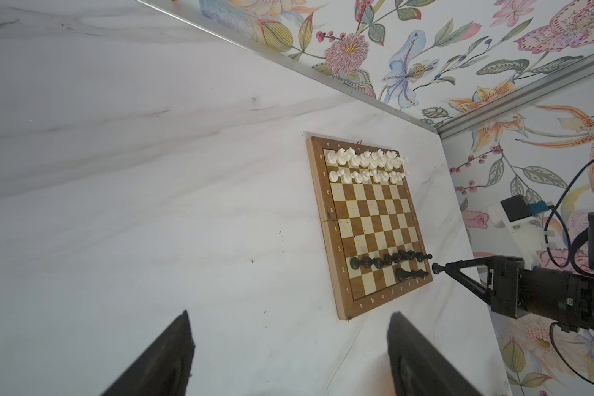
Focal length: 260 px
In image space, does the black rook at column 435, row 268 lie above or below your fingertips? above
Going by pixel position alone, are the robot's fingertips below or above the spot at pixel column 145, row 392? above
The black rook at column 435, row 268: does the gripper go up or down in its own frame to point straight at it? down
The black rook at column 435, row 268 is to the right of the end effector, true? yes
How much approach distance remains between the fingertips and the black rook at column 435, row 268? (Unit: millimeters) 265
